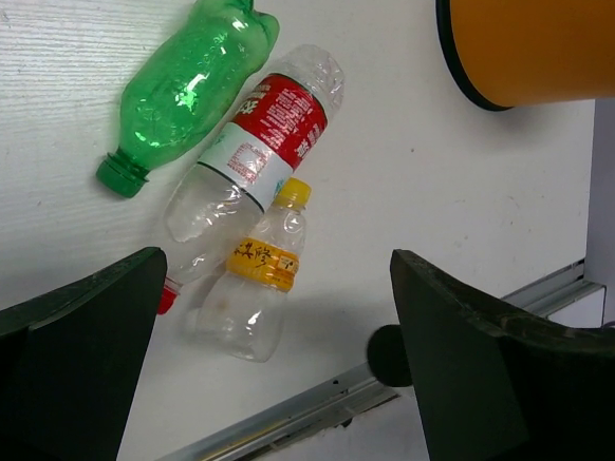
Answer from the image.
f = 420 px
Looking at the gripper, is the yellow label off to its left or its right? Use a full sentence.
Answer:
To line up with the yellow label, the gripper must shift left.
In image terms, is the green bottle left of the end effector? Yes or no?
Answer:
Yes.
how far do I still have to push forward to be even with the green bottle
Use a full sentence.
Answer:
Projected onto the approach axis, the distance from the fingertips to the green bottle comes to 15.3 centimetres.
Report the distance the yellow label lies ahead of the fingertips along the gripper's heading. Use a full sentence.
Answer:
In the gripper's forward direction, the gap from the tips to the yellow label measures 9.1 centimetres.
